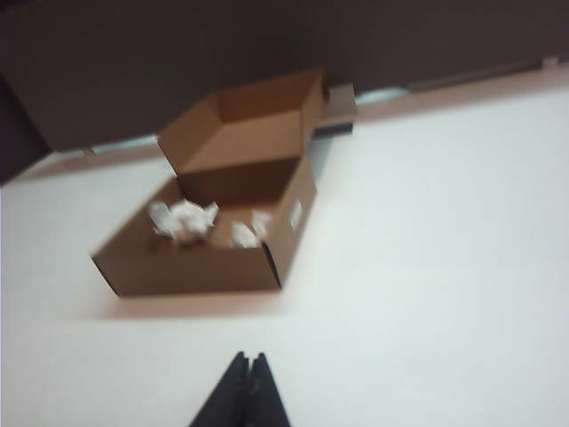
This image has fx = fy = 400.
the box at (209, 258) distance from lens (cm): 38.3
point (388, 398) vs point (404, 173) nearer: point (388, 398)
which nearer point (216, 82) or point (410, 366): point (410, 366)
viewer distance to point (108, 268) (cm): 42.4
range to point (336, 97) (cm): 76.0
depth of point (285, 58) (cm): 74.2
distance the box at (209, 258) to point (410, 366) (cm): 19.8
